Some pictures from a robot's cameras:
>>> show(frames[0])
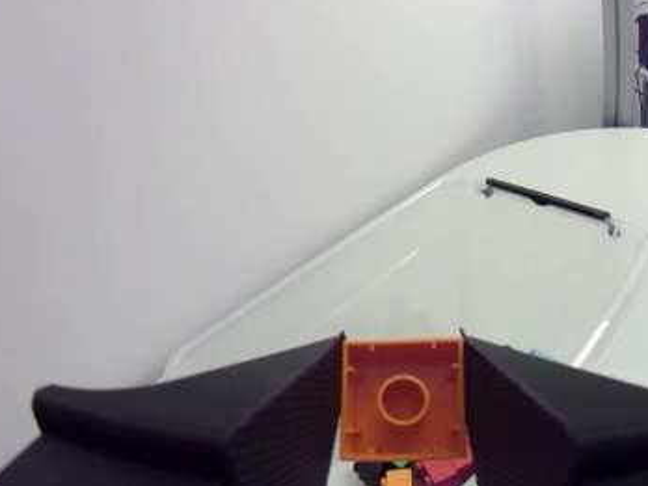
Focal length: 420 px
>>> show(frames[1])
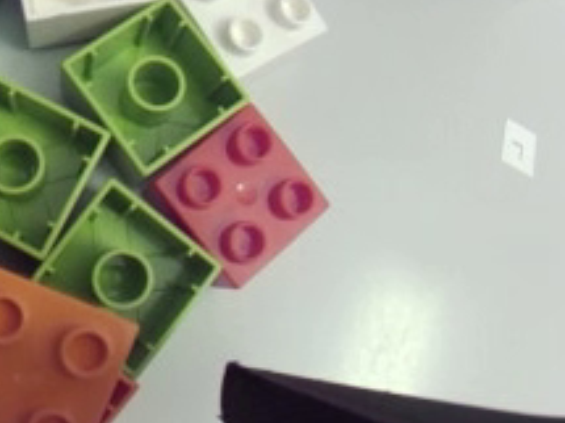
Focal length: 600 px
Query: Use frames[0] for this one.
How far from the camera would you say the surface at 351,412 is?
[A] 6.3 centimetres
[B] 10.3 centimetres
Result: [B]
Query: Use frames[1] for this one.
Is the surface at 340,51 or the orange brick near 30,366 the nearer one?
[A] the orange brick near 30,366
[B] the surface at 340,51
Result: [A]
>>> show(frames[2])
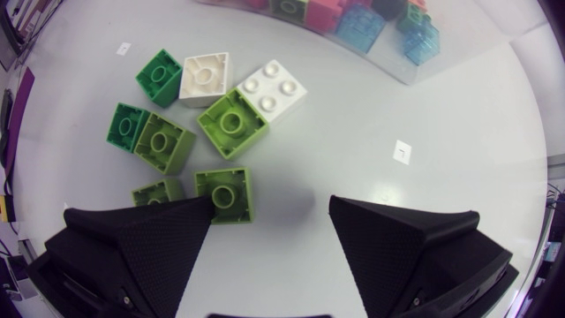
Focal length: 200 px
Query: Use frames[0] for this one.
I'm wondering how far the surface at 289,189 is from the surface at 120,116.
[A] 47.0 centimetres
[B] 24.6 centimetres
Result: [B]
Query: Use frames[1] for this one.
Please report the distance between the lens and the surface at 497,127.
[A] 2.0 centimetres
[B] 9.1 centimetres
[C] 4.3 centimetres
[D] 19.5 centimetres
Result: [D]
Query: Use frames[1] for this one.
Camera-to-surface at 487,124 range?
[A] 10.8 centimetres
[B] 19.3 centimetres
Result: [B]
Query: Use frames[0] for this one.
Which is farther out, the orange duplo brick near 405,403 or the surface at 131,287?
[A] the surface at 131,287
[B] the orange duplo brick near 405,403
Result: [A]
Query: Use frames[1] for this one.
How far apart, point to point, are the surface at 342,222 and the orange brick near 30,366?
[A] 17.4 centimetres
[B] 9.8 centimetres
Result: [B]
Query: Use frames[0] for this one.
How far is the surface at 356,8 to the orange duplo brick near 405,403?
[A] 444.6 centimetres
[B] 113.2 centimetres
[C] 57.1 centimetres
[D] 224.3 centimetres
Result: [C]
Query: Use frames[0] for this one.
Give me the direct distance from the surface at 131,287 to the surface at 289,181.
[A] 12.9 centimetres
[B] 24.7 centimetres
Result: [B]
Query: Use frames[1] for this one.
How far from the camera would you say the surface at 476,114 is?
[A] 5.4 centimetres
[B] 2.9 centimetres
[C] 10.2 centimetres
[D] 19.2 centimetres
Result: [D]
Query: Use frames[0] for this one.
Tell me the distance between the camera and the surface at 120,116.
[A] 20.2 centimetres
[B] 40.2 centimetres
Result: [B]
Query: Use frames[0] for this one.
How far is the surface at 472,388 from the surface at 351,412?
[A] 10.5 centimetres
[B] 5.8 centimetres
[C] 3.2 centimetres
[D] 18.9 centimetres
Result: [C]
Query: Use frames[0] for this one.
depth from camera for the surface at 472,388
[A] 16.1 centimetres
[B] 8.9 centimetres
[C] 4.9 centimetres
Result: [B]
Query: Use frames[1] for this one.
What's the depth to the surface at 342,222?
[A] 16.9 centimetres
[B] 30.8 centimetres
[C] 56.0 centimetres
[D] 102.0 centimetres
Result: [A]
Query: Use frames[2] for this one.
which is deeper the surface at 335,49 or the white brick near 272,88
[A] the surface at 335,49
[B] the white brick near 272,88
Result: [A]
